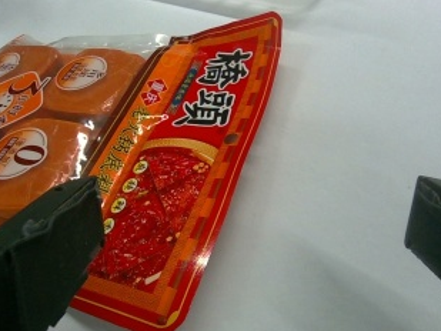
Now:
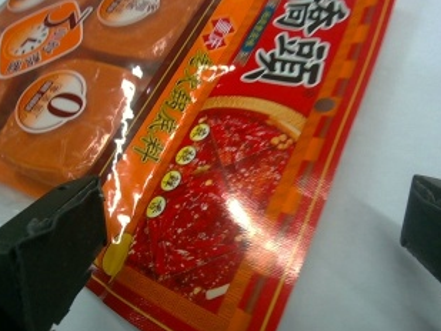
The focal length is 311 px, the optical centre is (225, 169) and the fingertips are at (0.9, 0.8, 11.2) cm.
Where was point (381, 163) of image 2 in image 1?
[278, 177]
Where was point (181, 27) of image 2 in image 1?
[124, 89]
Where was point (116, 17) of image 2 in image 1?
[71, 84]
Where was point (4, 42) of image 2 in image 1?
out of view
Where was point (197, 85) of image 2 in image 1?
[138, 132]
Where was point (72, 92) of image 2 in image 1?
[35, 144]
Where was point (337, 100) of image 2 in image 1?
[239, 134]
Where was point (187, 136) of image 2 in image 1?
[131, 171]
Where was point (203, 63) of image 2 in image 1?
[142, 115]
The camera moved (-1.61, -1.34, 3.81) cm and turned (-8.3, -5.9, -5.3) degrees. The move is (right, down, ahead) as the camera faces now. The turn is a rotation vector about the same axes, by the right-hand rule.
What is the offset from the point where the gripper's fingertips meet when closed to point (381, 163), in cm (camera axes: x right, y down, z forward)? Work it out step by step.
In image 1: (278, 177)
Lens distortion: small
Without the rotation = (278, 177) rotated by (8.3, 5.9, 5.3) degrees = (313, 138)
Parallax in x = 313 − 381 = -68 px
Pixels from centre = 313 − 225 = 88 px
Depth = (focal length × move right − pixels from centre × move ahead) ÷ parallax = (311 × (-1.61) − 88 × 3.81) ÷ (-68) = (-500.71 − 335.28) ÷ (-68) = -835.99 ÷ (-68) = 12.3 cm
Right of the camera = (x − centre x) × depth ÷ focal length = (381 − 225) × 12.3 ÷ 311 = 6.2 cm
Down from the camera = (y − centre y) × depth ÷ focal length = (163 − 169) × 12.3 ÷ 311 = -0.2 cm
Offset = (right, down, depth) − fingertips = (6.2, -0.2, 12.3) − (0.9, 0.8, 11.2) = (5.3, -1.0, 1.1) cm
Between the fingers? no
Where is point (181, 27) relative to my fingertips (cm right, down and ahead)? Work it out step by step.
In image 1: (124, 89)
Lens distortion: small
Without the rotation = (124, 89) rotated by (8.3, 5.9, 5.3) degrees = (164, 34)
Parallax in x = 164 − 181 = -17 px
Pixels from centre = 164 − 225 = -61 px
Depth = (focal length × move right − pixels from centre × move ahead) ÷ parallax = (311 × (-1.61) − (-61) × 3.81) ÷ (-17) = (-500.71 − (-232.41)) ÷ (-17) = -268.3 ÷ (-17) = 15.8 cm
Right of the camera = (x − centre x) × depth ÷ focal length = (181 − 225) × 15.8 ÷ 311 = -2.2 cm
Down from the camera = (y − centre y) × depth ÷ focal length = (27 − 169) × 15.8 ÷ 311 = -7.2 cm
Offset = (right, down, depth) − fingertips = (-2.2, -7.2, 15.8) − (0.9, 0.8, 11.2) = (-3.1, -8.0, 4.6) cm
Between the fingers? no
